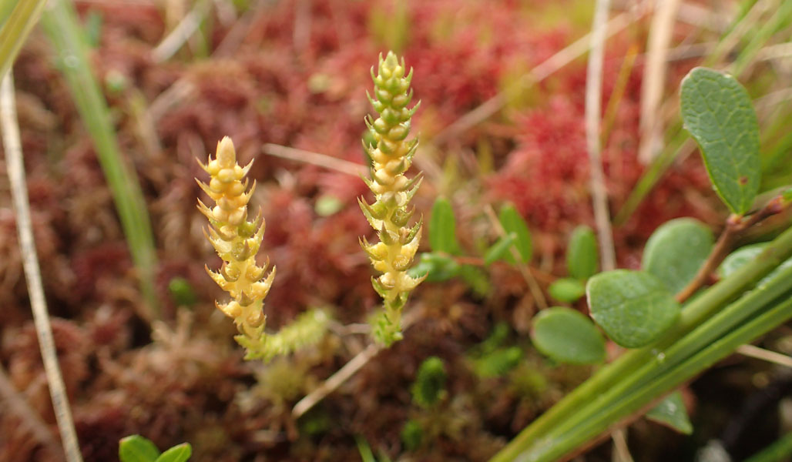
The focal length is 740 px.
Input: What's the camera depth reading for the glossy green leaf at (x=724, y=134) in inches? Tell me briefly.
Output: Looks like 2.7 in.
